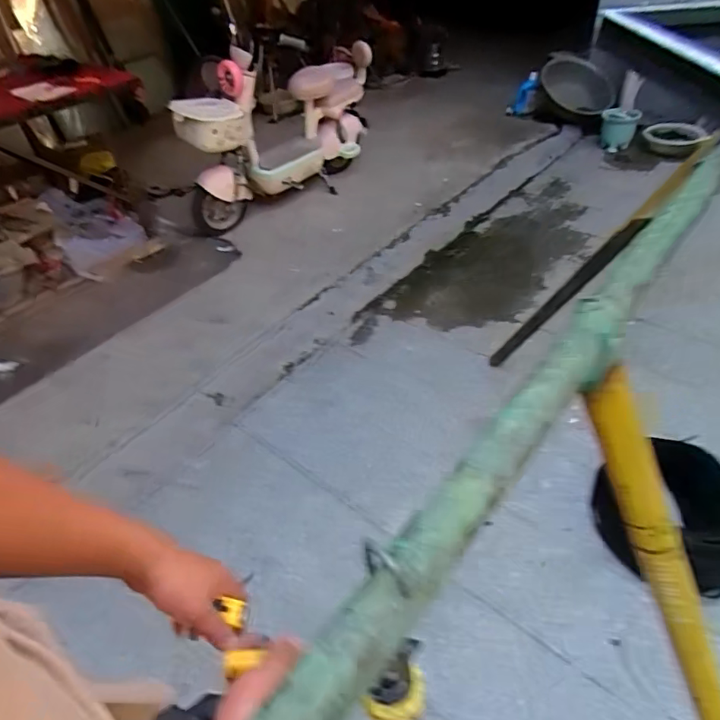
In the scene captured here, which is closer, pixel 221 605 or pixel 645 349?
pixel 221 605

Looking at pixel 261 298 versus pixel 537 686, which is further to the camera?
pixel 261 298

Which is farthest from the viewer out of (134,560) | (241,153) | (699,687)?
(241,153)

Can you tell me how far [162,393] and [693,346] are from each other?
7.263 ft

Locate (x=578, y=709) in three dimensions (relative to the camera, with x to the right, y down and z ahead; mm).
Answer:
(527, 845, 1183)

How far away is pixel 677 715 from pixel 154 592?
130.1cm

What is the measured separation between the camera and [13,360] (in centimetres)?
225.9

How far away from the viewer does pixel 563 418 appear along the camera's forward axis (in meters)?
1.769

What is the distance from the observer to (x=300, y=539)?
1.577 m

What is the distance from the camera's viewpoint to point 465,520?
1.339 ft

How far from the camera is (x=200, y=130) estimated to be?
2310 mm

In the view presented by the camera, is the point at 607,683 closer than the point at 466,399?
Yes

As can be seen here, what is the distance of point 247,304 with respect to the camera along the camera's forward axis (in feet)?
7.890

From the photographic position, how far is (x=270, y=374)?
2082 mm

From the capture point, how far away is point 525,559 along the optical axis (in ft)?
4.811

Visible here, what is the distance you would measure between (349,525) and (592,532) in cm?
74.7

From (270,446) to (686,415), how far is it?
5.036 feet

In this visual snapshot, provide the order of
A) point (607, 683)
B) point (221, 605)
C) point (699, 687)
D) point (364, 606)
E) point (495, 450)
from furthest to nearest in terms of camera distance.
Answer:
1. point (607, 683)
2. point (699, 687)
3. point (221, 605)
4. point (495, 450)
5. point (364, 606)

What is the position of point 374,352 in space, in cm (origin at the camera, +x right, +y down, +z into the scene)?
(6.0, -3.2, 215.5)

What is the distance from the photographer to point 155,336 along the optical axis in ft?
7.793

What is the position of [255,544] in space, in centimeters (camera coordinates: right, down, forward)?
(-33.1, 58.8, 158.4)

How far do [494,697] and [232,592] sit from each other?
38.50 inches

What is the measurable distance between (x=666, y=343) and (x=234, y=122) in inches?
84.50
